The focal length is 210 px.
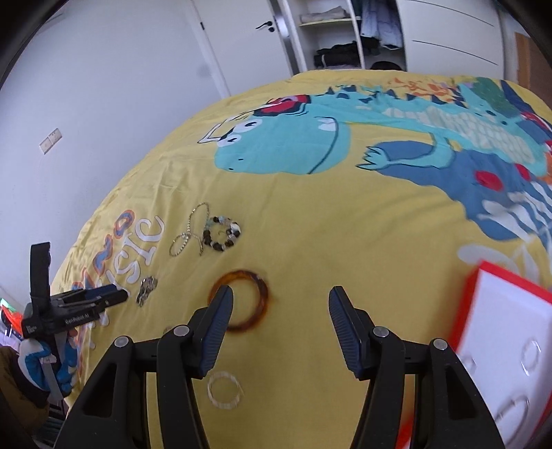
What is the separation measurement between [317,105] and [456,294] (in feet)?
1.83

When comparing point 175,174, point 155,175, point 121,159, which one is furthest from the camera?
point 121,159

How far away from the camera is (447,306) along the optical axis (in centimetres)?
15.6

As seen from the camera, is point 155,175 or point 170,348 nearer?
point 170,348

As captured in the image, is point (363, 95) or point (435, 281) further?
point (363, 95)

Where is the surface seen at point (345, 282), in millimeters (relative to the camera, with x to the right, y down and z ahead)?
(67, 48, 211)

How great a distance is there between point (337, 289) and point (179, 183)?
0.45m

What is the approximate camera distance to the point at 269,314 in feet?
0.70

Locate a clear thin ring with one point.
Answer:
(224, 394)

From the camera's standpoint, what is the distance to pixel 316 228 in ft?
0.86

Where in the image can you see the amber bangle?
(242,301)

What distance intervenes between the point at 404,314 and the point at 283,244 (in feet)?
0.53

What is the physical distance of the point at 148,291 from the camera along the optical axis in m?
0.28

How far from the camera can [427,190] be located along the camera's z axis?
0.795 feet

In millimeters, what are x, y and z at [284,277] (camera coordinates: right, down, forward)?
(4, 47, 234)

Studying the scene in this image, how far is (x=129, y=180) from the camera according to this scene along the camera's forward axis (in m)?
0.63

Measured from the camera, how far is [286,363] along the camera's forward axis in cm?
17.6

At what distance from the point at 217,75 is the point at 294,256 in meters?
2.40

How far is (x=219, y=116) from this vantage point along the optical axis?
72.6 cm
